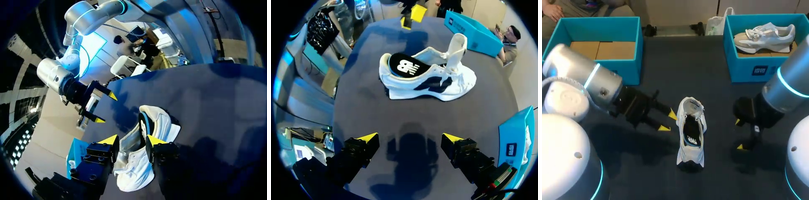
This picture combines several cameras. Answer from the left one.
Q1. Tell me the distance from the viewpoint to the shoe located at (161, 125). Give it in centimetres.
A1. around 18.4 cm

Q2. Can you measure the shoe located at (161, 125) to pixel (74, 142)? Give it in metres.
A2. around 0.635 m

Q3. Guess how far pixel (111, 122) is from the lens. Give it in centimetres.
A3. around 51.1 cm

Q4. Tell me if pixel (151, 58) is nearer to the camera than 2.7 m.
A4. yes

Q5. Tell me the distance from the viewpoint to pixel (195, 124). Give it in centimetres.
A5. around 18.7 cm

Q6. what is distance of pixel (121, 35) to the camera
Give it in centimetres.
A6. around 199.2 cm

